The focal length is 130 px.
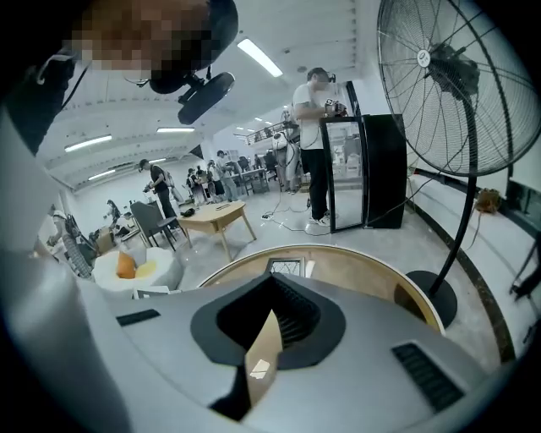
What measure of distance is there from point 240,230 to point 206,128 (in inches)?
192.46

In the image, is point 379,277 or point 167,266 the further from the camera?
point 167,266

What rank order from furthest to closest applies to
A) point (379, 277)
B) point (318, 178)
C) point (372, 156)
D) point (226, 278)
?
point (318, 178), point (372, 156), point (226, 278), point (379, 277)

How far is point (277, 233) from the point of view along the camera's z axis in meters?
1.490

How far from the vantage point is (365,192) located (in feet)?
3.460

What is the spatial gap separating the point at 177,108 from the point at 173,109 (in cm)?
9.2

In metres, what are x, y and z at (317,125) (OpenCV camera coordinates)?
(0.401, -0.769, 1.011)

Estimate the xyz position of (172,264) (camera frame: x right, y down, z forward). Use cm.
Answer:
(-96.6, 52.5, 98.3)

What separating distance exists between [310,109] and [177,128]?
4002 mm

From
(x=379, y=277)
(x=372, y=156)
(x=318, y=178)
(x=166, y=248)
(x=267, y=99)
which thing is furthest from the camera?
(x=267, y=99)

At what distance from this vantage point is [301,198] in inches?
107.45

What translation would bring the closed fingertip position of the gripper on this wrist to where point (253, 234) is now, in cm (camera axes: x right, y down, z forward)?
(-22.6, 23.3, 132.6)

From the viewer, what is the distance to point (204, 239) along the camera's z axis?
1711 millimetres

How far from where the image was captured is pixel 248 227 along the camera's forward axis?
1395 millimetres

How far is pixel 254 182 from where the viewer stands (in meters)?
4.631

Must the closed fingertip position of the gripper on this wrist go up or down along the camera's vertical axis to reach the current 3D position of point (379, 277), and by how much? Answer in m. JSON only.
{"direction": "down", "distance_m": 0.124}

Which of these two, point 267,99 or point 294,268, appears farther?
point 267,99

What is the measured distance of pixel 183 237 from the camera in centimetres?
191.4

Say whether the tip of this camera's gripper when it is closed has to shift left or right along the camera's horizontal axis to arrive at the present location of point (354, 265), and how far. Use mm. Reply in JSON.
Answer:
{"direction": "right", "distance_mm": 241}

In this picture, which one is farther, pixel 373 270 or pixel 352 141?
pixel 352 141

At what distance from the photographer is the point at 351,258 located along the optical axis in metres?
0.338

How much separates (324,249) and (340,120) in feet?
3.427

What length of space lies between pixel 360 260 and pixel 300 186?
3374 millimetres

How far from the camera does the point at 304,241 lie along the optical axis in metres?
1.231

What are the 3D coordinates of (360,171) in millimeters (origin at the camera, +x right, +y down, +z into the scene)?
(791, -350, 1006)

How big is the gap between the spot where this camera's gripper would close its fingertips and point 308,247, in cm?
35.7

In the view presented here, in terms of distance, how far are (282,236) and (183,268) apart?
1.167 meters
